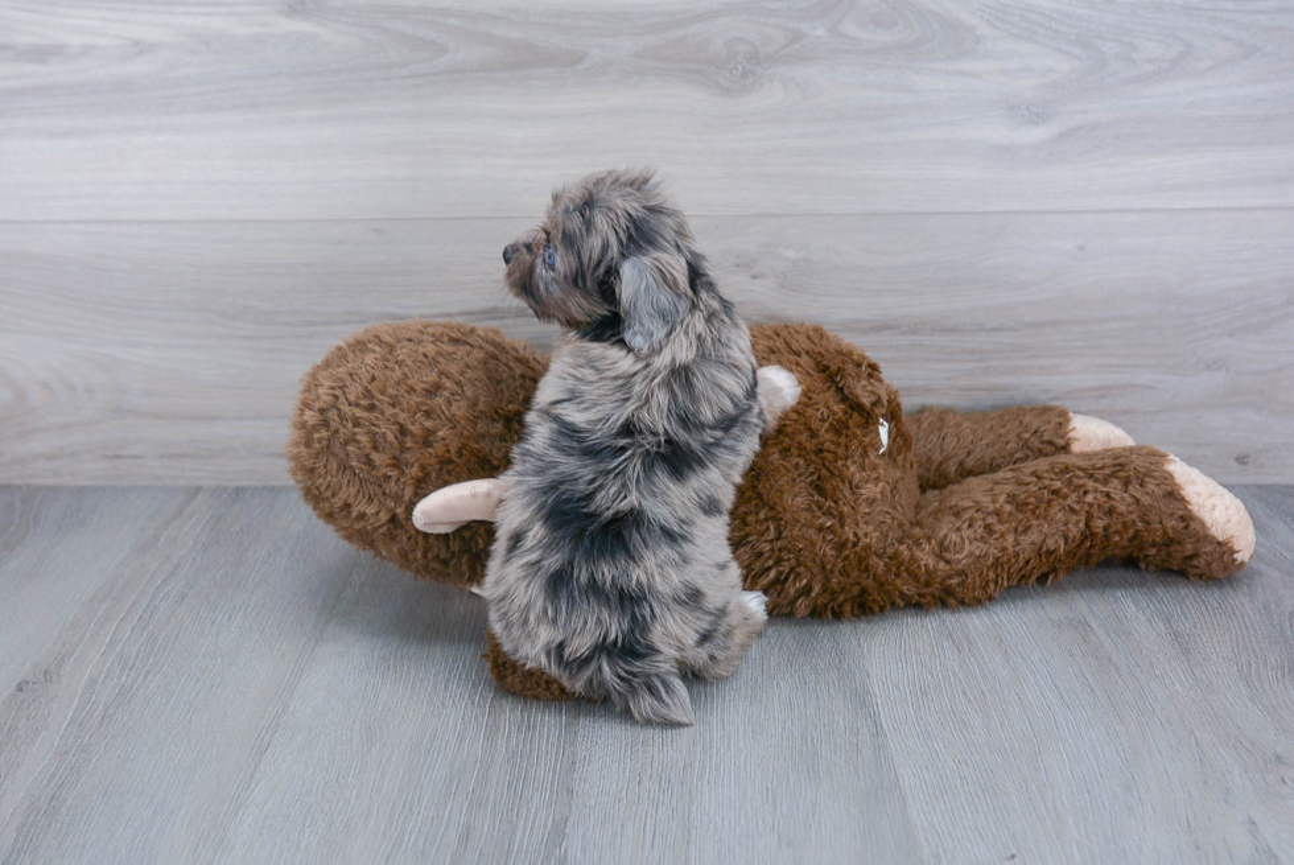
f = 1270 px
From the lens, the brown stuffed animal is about 25 inches away.
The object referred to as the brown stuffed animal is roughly 19 inches long.
